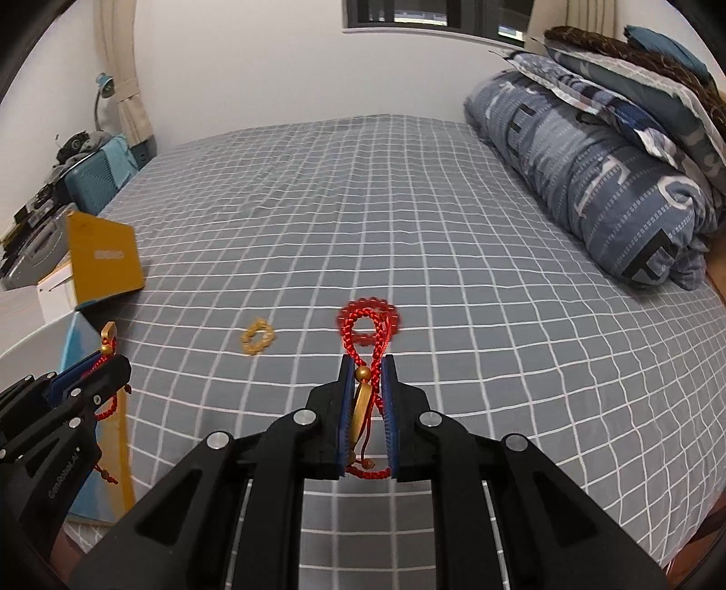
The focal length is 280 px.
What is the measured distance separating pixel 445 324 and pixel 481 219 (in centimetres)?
29.3

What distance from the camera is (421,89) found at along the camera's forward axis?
824 millimetres

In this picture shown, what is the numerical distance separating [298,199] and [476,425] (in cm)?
55.3

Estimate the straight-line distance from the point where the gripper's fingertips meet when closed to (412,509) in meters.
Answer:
0.16

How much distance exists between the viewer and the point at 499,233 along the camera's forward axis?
1.563 feet

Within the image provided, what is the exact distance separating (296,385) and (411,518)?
0.17 m

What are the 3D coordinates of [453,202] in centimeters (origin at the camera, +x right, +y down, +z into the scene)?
(17.7, -19.9, 55.9)

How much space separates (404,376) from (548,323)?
0.20 meters

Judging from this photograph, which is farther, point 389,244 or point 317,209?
point 317,209

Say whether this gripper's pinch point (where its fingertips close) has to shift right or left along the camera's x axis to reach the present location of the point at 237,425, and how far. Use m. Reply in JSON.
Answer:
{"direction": "left", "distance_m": 0.133}

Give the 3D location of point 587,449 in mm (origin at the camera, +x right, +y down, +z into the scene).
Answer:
(225, 161, 190)

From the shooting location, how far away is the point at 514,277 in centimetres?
38.2

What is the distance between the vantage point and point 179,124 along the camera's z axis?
85.8 cm

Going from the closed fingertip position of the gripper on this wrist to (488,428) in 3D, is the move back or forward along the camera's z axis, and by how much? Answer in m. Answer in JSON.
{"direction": "forward", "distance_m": 0.101}

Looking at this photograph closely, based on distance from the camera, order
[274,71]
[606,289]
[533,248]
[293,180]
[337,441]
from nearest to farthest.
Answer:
[337,441] → [606,289] → [533,248] → [293,180] → [274,71]

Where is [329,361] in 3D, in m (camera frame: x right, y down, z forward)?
(-0.044, 0.071, 0.291)

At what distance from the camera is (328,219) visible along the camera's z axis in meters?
0.52

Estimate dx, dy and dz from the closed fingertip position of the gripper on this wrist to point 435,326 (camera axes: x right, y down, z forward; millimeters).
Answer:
(76, 0, 194)

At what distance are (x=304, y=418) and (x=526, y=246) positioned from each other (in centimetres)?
49.4

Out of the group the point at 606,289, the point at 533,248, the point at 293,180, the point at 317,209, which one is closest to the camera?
the point at 606,289

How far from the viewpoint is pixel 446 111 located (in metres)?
0.88

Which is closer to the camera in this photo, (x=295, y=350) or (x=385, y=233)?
(x=295, y=350)

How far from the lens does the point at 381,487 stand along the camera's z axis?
0.20 meters

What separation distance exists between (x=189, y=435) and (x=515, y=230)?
60.7 centimetres

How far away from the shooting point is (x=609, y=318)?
0.30 metres

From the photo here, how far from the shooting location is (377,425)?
0.20m
